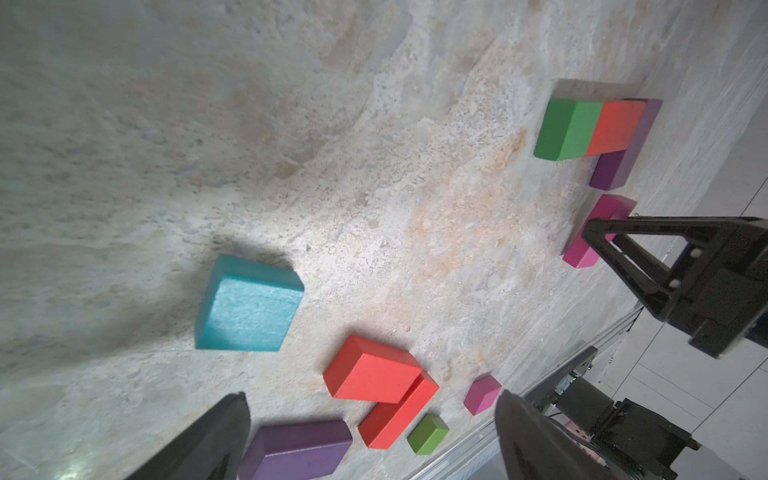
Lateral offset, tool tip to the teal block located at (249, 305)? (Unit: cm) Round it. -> For the teal block located at (249, 305): 4 centimeters to the left.
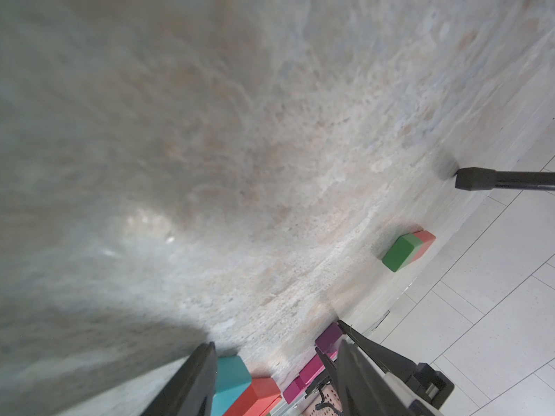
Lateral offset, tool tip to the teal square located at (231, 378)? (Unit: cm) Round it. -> For the teal square located at (231, 378): 2 centimeters to the left.
